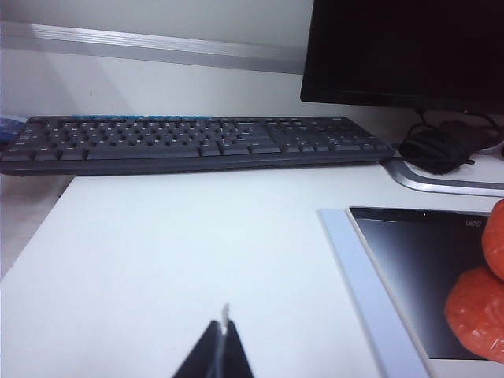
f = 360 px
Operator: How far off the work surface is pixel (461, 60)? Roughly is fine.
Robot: 14 centimetres
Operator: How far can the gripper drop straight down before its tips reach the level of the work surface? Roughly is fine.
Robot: 11 centimetres
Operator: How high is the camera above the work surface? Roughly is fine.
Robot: 19 centimetres
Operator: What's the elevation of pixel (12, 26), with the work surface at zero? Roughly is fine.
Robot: 11 centimetres
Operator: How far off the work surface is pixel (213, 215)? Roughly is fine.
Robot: 0 centimetres
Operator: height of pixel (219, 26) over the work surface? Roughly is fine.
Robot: 13 centimetres
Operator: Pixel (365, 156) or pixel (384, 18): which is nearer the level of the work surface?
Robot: Pixel (365, 156)
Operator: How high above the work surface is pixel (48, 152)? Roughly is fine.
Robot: 2 centimetres
